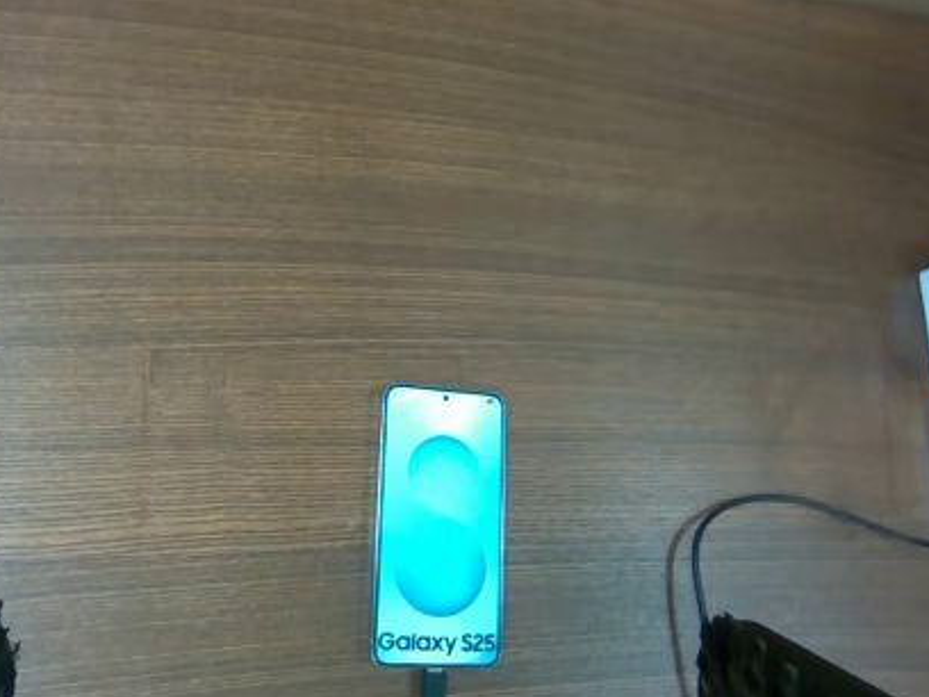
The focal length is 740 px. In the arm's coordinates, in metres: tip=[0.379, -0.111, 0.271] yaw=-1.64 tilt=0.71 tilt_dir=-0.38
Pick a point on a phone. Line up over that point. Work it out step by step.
Phone: pixel (442, 436)
Spot straight below the gripper: (219, 575)
Error right in the image ≈ 0.115 m
Error up in the image ≈ 0.074 m
Image right, in the arm's axes = (cos(yaw), sin(yaw)) = (cos(-1.64), sin(-1.64)) = (-0.069, -0.998)
Image up, in the arm's axes = (-sin(yaw), cos(yaw)) = (0.998, -0.069)
Move = error right × image right + error up × image up = 0.115 × (-0.069, -0.998) + 0.074 × (0.998, -0.069) = (0.066, -0.120) m
Goal = tip + move = (0.379, -0.111) + (0.066, -0.120) = (0.445, -0.231) m
Distance to move = √(0.066² + (-0.120)²) = 0.137 m
Lined up to begin with (within 0.02 m)? 0.137 ≥ 0.02, so no
